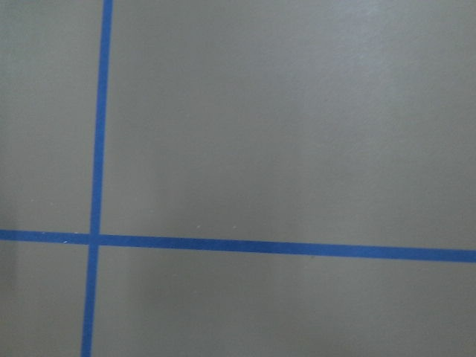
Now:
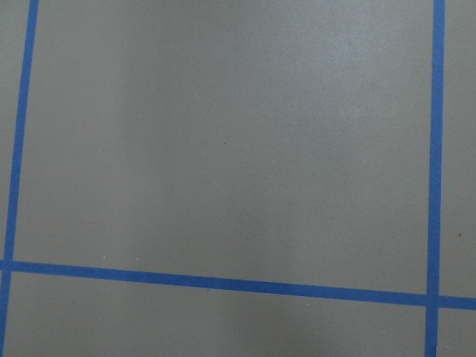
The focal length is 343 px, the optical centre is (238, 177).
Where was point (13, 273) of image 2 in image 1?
[100, 247]
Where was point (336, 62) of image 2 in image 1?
[440, 12]
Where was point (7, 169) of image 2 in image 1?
[89, 139]
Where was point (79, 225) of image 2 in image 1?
[169, 195]
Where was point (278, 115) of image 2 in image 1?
[379, 70]
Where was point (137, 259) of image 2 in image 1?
[232, 227]
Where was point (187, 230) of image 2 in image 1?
[285, 195]
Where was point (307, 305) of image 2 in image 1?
[421, 270]
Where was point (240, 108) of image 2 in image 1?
[337, 65]
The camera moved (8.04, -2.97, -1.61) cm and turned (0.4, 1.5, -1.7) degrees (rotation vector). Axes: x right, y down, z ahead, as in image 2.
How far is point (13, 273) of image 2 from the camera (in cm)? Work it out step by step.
In image 1: (100, 247)
Lens distortion: small
Corrected for the turn = (100, 247) rotated by (-0.4, -1.5, 1.7) degrees = (87, 246)
Disparity in x = 87 - 13 = 74 px
Pixels from centre = 87 - 238 = -151 px
Depth = (focal length · move right - pixels from centre · move ahead) / disparity = (343 · 8.04 - (-151) · (-1.61)) / 74 = (2757.72 - 243.11) / 74 = 2514.61 / 74 = 34.0 cm
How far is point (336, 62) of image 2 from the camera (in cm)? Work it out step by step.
In image 1: (440, 12)
Lens distortion: small
Corrected for the turn = (440, 12) rotated by (-0.4, -1.5, 1.7) degrees = (432, 23)
Disparity in x = 432 - 336 = 96 px
Pixels from centre = 432 - 238 = 194 px
Depth = (focal length · move right - pixels from centre · move ahead) / disparity = (343 · 8.04 - 194 · (-1.61)) / 96 = (2757.72 - (-312.34)) / 96 = 3070.06 / 96 = 32.0 cm
